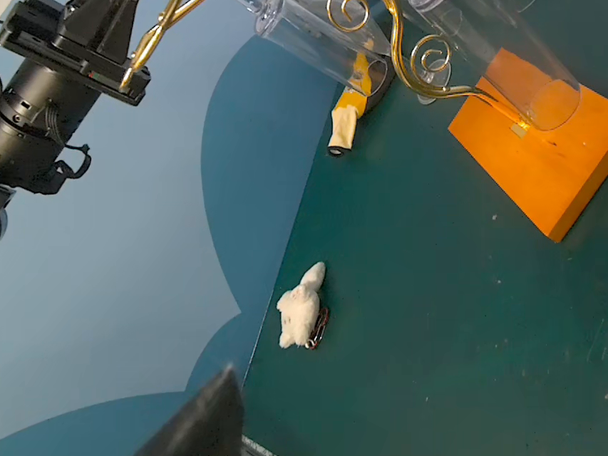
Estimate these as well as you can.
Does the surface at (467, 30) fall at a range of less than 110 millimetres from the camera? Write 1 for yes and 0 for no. 0
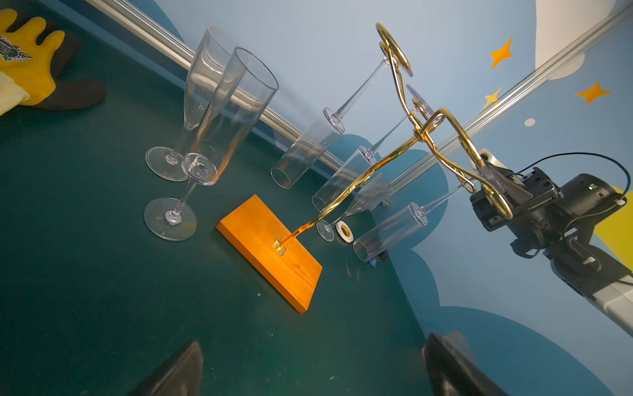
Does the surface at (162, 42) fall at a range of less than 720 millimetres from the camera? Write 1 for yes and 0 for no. 1
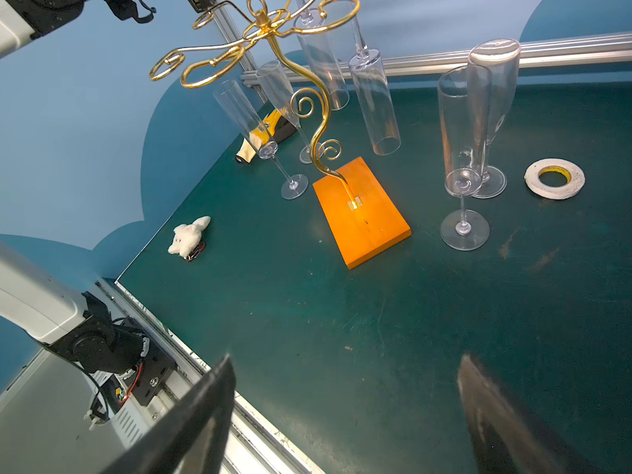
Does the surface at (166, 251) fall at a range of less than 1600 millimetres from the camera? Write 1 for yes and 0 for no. 1
